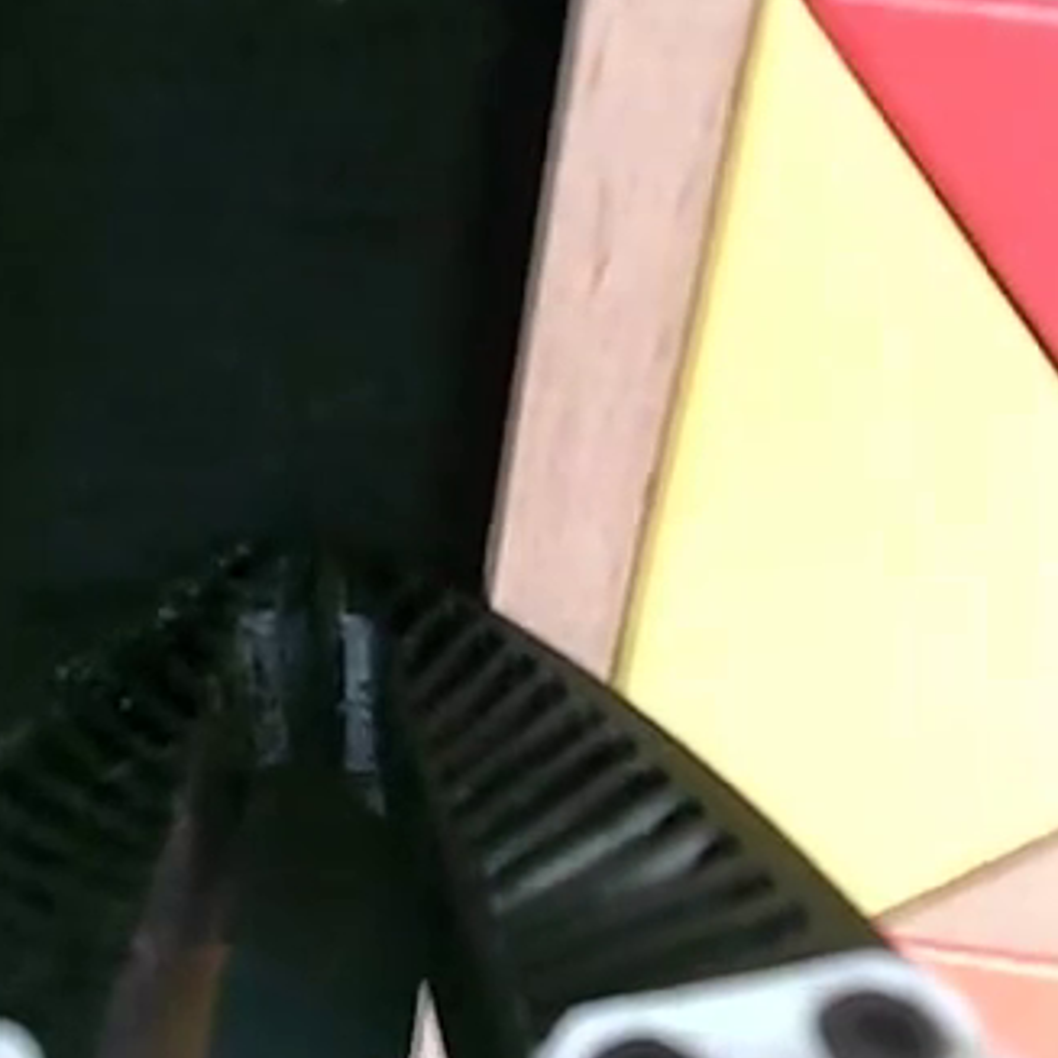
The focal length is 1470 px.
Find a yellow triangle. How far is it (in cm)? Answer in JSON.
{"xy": [904, 532], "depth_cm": 11.6}
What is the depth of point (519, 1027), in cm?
7.9
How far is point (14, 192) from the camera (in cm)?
10.8
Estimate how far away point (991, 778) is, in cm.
12.7
